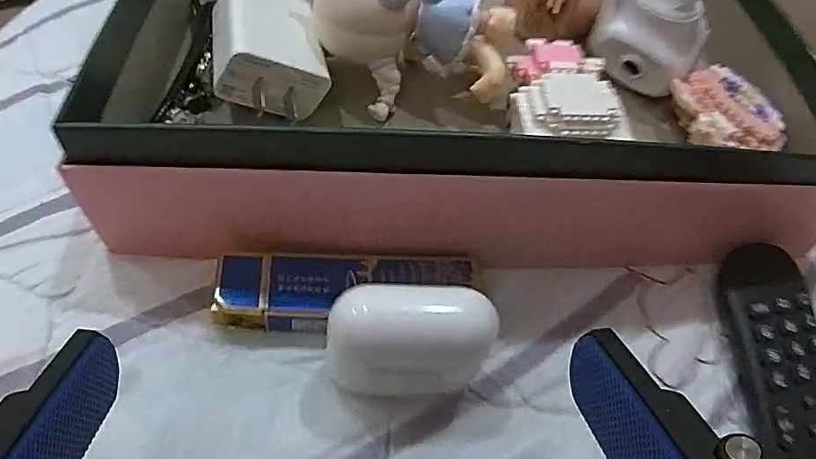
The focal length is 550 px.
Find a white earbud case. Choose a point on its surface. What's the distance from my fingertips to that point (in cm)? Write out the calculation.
Where the fingertips would meet: at (338, 319), depth ≈ 13.1 cm
White earbud case: at (410, 338), depth ≈ 12.6 cm
Forward = object depth - fingertip depth = 12.6 - 13.1 = -0.5 cm
Right of the fingertips ≈ 1.7 cm
Down from the fingertips ≈ 0.4 cm
Distance = √(forward² + right² + down²) = √((-0.5)² + 1.7² + 0.4²) = 1.8 cm
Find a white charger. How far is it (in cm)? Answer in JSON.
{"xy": [267, 53], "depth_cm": 18.5}
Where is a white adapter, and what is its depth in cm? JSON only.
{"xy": [648, 27], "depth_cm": 19.9}
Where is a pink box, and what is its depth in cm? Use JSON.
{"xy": [440, 214], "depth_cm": 15.1}
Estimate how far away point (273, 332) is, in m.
0.160
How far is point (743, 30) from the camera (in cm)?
21.4
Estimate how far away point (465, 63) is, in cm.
20.2
